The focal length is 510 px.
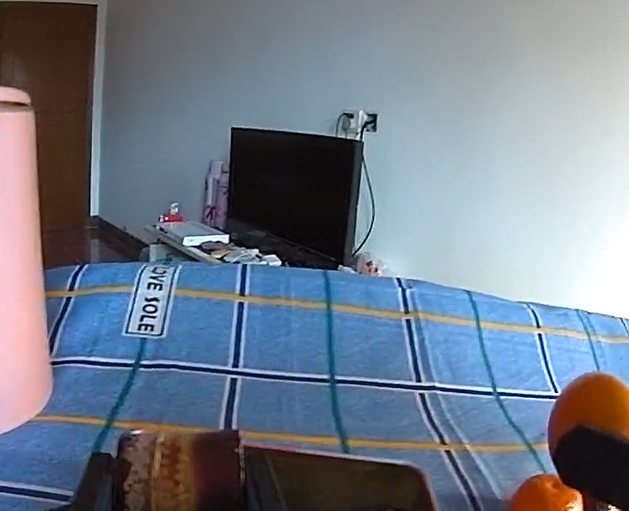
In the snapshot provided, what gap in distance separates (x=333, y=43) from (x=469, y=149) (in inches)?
29.57

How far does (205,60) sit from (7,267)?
2.674 meters

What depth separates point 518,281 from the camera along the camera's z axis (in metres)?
1.429

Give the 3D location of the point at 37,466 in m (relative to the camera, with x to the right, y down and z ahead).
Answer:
(-0.152, 0.118, 0.233)

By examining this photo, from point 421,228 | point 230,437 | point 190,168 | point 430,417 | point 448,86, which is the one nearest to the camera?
point 230,437

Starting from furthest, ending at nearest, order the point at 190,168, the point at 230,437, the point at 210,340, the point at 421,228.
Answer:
the point at 190,168 → the point at 421,228 → the point at 210,340 → the point at 230,437

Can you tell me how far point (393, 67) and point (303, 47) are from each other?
507 millimetres

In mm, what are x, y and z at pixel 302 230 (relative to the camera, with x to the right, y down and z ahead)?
(-43, -92, 1890)

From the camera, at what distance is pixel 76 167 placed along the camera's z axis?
158.09 inches

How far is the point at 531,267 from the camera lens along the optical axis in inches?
54.94

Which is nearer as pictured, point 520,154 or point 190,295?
point 190,295

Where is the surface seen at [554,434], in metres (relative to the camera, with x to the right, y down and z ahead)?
(0.076, 0.049, 0.134)

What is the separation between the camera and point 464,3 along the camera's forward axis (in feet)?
4.770

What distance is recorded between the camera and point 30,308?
0.923 feet

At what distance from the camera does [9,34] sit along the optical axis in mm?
3306

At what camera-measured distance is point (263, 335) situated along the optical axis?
1.354 feet

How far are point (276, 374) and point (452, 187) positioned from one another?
4.364ft

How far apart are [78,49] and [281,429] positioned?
14.390ft

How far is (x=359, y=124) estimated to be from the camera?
1.830 metres

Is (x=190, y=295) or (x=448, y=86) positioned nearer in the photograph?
(x=190, y=295)

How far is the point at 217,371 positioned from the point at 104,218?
13.651 ft

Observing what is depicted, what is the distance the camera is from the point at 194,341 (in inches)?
15.49

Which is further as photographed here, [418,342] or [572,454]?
[418,342]
